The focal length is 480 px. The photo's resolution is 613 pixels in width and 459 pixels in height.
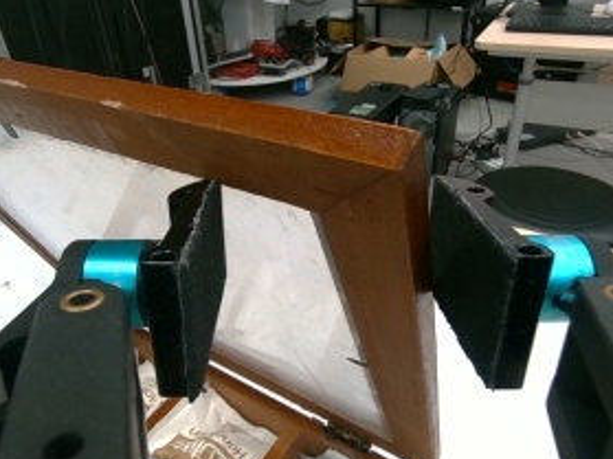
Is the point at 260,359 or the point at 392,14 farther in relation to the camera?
the point at 392,14

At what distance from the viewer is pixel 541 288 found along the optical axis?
0.078 m

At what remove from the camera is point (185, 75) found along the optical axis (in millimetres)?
2631

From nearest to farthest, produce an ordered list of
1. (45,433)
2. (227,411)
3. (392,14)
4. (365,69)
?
(45,433) → (227,411) → (365,69) → (392,14)

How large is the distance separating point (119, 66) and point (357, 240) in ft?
5.036

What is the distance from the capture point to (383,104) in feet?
5.654

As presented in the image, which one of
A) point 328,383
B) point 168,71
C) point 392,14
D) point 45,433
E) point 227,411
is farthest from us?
point 392,14

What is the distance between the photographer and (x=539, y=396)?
0.996 ft

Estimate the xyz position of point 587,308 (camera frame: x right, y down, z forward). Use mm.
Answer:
(41, 12, 71)

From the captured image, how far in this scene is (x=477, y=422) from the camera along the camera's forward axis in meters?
0.289

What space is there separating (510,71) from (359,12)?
41.96 inches

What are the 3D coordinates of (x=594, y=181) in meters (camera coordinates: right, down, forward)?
(0.591, -0.099, 1.004)

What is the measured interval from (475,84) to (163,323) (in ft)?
9.740

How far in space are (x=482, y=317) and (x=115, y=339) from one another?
0.062 metres

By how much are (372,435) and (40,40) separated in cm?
134.1

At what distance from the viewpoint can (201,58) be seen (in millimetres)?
2690

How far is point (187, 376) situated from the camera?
8.2cm

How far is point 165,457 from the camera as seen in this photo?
0.223 metres

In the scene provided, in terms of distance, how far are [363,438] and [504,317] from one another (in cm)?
16.4

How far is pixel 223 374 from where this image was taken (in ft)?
0.848

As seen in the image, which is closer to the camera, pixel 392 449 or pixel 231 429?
pixel 392 449

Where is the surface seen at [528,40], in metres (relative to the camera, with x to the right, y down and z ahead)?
(0.552, -0.471, 1.219)

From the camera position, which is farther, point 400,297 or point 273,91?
point 273,91
